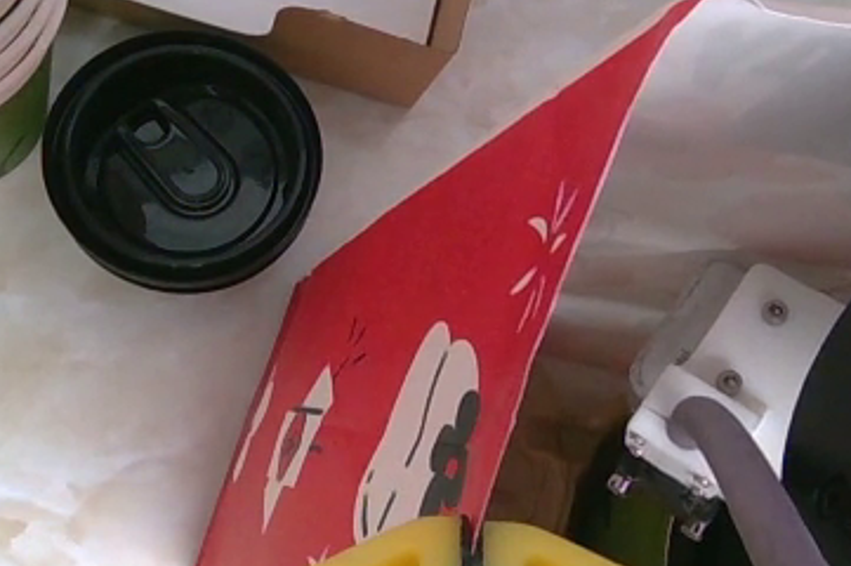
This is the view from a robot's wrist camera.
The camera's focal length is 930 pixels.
What sign is the black lid's horizontal offset from centre if leftward counts as positive, positive or negative?
[1] negative
[2] positive
=> 2
To keep the black lid in view, which half of the photo should you cover, the left or right?
[1] right
[2] left
=> 1
